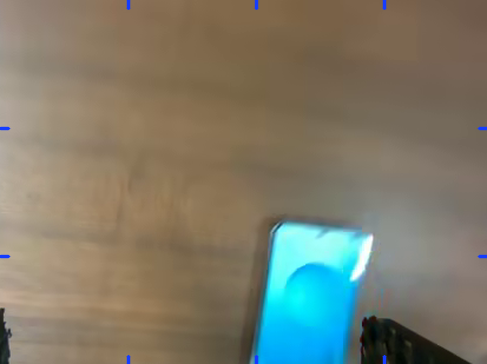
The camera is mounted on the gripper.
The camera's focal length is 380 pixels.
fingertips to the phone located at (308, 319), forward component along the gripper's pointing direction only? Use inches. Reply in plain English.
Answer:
5.1 in.
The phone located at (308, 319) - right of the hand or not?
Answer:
Yes.
